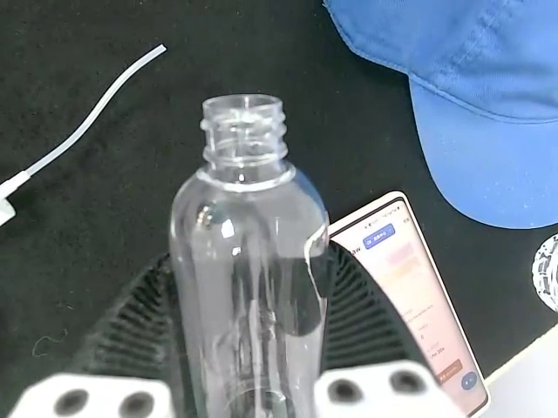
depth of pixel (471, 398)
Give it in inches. 10.4 inches.
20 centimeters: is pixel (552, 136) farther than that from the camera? Yep.
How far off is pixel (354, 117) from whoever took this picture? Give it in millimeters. 248 millimeters.
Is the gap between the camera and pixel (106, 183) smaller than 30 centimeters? Yep.
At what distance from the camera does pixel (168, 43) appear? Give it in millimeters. 218 millimeters.
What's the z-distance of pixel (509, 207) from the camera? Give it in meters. 0.272 meters.
